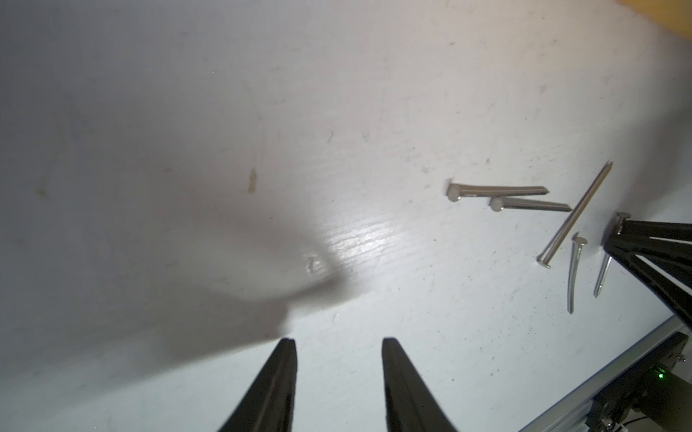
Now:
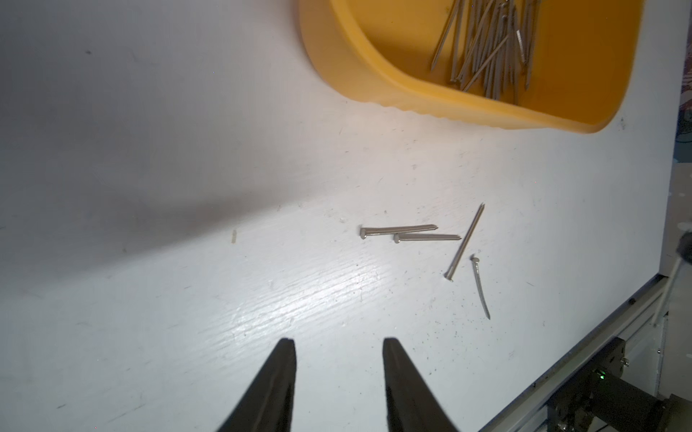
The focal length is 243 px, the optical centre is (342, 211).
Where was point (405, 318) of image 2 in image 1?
[479, 312]
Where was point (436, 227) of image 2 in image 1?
[546, 191]
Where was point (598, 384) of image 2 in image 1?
[655, 382]
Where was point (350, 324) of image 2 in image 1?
[412, 320]
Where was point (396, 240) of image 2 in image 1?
[496, 207]
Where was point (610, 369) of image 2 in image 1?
[668, 367]
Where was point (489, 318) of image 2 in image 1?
[570, 311]
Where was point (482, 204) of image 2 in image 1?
[609, 163]
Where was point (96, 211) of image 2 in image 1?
out of view
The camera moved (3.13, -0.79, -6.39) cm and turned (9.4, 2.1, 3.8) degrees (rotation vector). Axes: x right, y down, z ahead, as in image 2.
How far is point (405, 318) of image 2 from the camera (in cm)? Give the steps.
In image 1: (479, 312)
Lens distortion: small
Corrected for the turn = (479, 312) rotated by (-9.4, -2.1, -3.8) degrees = (486, 350)
Disparity in x = 486 - 405 = 81 px
Pixels from centre = 486 - 342 = 144 px
Depth = (focal length · move right - pixels from centre · move ahead) / disparity = (243 · 3.13 - 144 · (-6.39)) / 81 = (760.59 - (-920.16)) / 81 = 1680.75 / 81 = 20.8 cm
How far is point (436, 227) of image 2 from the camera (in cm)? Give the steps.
In image 1: (546, 191)
Lens distortion: small
Corrected for the turn = (546, 191) rotated by (-9.4, -2.1, -3.8) degrees = (530, 218)
Disparity in x = 530 - 436 = 94 px
Pixels from centre = 530 - 342 = 188 px
Depth = (focal length · move right - pixels from centre · move ahead) / disparity = (243 · 3.13 - 188 · (-6.39)) / 94 = (760.59 - (-1201.32)) / 94 = 1961.91 / 94 = 20.9 cm
